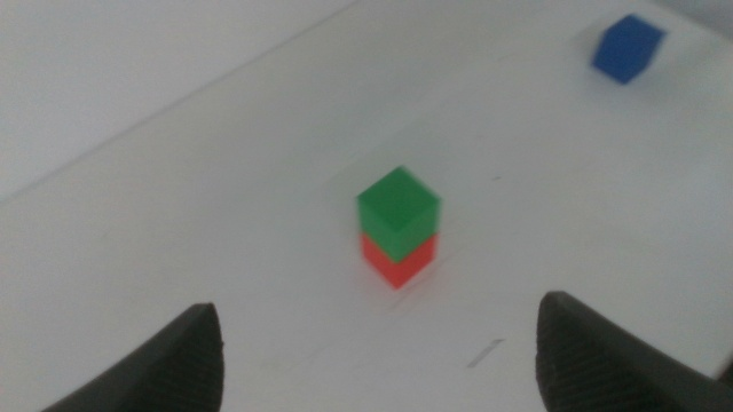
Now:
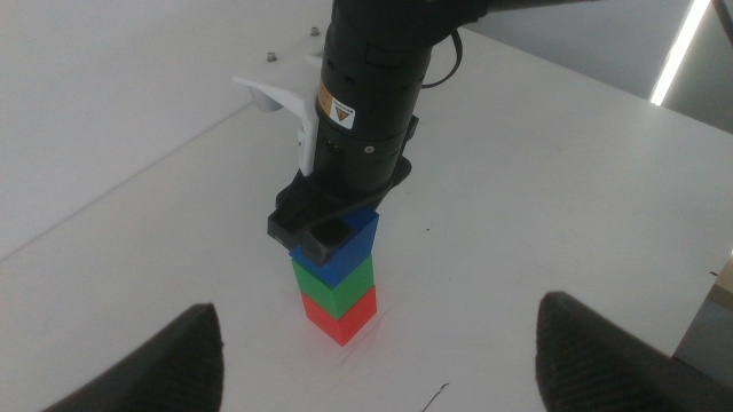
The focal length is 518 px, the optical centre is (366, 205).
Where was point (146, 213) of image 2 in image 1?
[207, 134]
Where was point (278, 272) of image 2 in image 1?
[336, 208]
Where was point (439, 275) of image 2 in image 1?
[504, 227]
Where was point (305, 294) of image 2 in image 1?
[364, 234]
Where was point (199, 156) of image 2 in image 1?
[262, 79]
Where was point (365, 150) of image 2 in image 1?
moved
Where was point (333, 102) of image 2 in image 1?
moved
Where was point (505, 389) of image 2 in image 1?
hidden
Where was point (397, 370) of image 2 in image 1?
[452, 320]
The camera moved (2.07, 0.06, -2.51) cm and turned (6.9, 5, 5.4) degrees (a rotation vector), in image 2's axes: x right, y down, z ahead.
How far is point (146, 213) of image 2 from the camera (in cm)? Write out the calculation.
In image 1: (207, 134)
Lens distortion: small
With the camera's turn undone = (207, 134) rotated by (-6.9, -5, -5.4) degrees = (154, 213)
Disparity in x = 154 − 146 = 8 px, too small to triangulate
Estimated depth ≈ 66.9 cm
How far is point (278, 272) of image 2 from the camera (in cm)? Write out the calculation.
In image 1: (336, 208)
Lens distortion: small
With the camera's turn undone = (336, 208) rotated by (-6.9, -5, -5.4) degrees = (293, 276)
Disparity in x = 293 − 278 = 15 px
Pixels from centre = 293 − 366 = -73 px
Depth = (focal length × move right − pixels from centre × move ahead) ÷ disparity = (518 × 2.07 − (-73) × (-2.51)) ÷ 15 = (1072.26 − 183.23) ÷ 15 = 889.03 ÷ 15 = 59.3 cm
